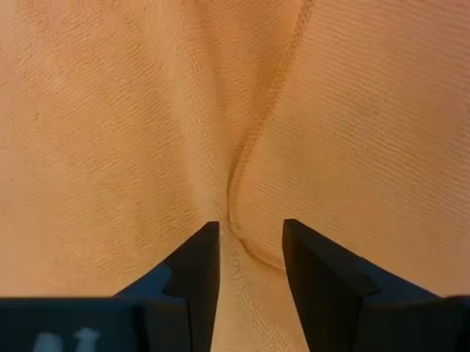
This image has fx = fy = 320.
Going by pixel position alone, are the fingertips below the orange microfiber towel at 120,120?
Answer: yes
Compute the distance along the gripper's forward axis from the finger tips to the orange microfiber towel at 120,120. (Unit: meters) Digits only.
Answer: 0.064
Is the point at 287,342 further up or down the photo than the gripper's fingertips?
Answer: down
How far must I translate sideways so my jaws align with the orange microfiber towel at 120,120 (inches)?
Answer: 2.4 to the left
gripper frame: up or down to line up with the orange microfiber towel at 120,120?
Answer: up
